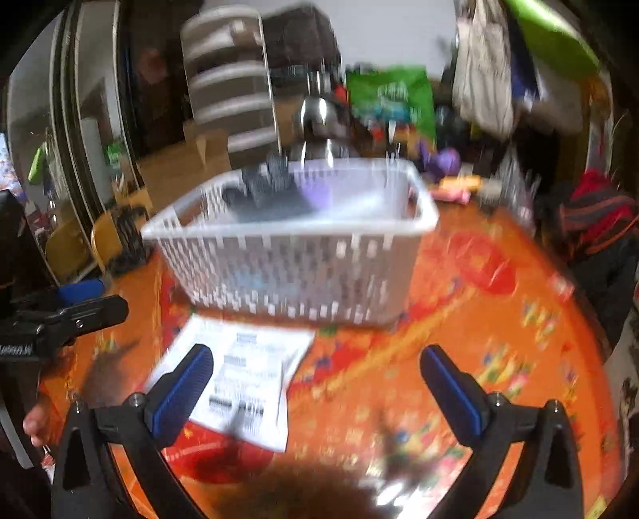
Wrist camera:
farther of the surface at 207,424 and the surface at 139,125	the surface at 139,125
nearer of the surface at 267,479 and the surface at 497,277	the surface at 267,479
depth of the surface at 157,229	246 millimeters
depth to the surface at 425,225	159 millimeters
